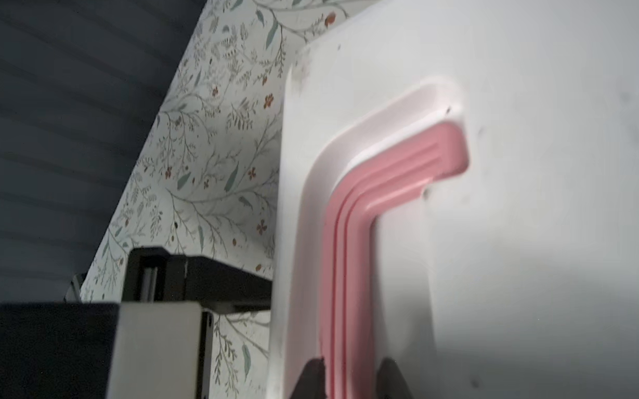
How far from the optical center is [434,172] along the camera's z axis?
0.10m

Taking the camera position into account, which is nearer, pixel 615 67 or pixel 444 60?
pixel 615 67

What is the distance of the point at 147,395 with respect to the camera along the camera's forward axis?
0.09 metres

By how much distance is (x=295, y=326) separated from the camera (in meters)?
0.12

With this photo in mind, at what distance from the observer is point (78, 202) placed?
62.4 centimetres

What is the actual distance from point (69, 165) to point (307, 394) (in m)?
0.66

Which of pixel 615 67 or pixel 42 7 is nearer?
pixel 615 67

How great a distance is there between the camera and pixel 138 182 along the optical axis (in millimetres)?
578

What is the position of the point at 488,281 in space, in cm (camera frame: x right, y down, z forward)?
(4.1, 1.8, 8.2)

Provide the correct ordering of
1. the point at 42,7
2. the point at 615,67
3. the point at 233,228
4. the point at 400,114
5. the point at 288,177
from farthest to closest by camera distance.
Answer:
the point at 42,7 > the point at 233,228 > the point at 288,177 > the point at 400,114 > the point at 615,67

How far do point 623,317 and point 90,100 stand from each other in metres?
0.69

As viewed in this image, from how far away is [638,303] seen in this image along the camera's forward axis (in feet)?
0.20

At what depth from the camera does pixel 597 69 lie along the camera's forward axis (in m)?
0.07

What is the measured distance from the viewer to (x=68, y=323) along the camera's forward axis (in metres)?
0.09

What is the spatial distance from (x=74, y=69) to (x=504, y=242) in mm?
661

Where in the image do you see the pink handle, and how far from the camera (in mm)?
[352, 253], 114 mm

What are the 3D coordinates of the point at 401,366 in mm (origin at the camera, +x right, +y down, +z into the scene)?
(23, 43, 97)

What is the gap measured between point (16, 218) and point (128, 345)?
63.7 cm
